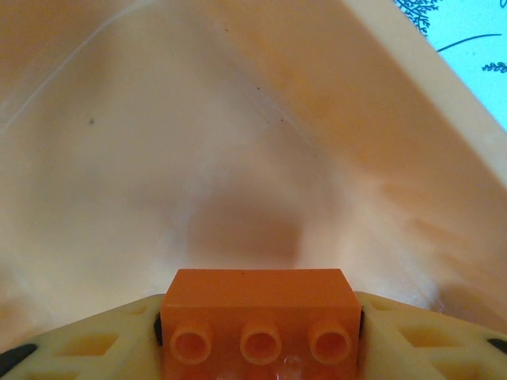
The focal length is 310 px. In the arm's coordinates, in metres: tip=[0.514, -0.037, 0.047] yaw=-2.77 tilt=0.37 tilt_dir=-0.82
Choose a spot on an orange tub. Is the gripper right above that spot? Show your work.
Orange tub: pixel (238, 119)
Where the gripper would land: (259, 307)
Gap right in the picture ≈ -0.009 m
Gap up in the picture ≈ 0.058 m
Picture right, in the arm's axes = (cos(yaw), sin(yaw)) = (cos(-2.77), sin(-2.77)) = (-0.932, -0.363)
Picture up, in the arm's axes = (-sin(yaw), cos(yaw)) = (0.363, -0.932)
Move = gap right × picture right + gap up × picture up = -0.009 × (-0.932, -0.363) + 0.058 × (0.363, -0.932) = (0.029, -0.051) m
New position = tip + move = (0.514, -0.037) + (0.029, -0.051) = (0.543, -0.088) m
Length of the move = √(0.029² + (-0.051)²) = 0.059 m
Lined up (within 0.02 m)? 0.059 ≥ 0.02, so no
